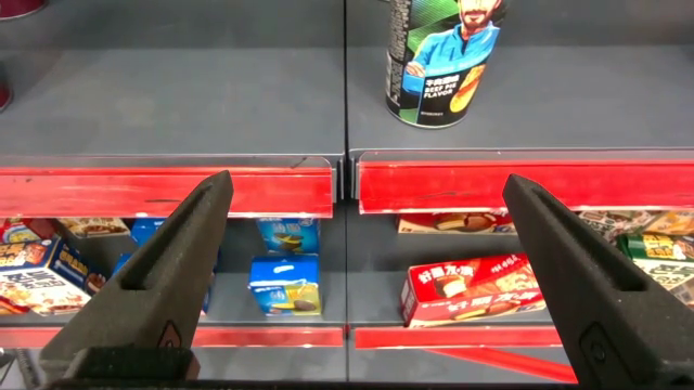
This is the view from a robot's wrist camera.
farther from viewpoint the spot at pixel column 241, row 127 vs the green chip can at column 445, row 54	the spot at pixel column 241, row 127
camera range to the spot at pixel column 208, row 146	26 cm
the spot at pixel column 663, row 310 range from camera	7 cm
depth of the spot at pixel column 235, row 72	32 cm
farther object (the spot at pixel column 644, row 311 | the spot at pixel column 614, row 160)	the spot at pixel column 614, row 160
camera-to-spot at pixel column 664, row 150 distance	26 cm
